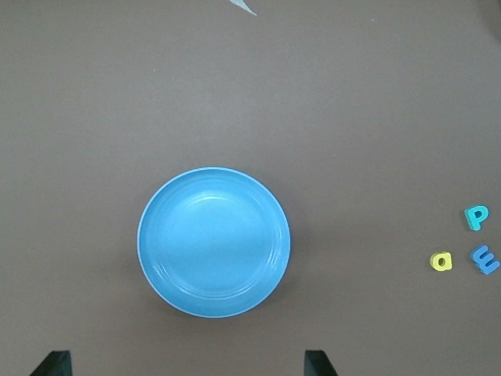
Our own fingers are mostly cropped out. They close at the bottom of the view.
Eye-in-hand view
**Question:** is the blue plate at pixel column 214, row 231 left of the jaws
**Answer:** no

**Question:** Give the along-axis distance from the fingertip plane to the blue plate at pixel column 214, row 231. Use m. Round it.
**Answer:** 0.36 metres

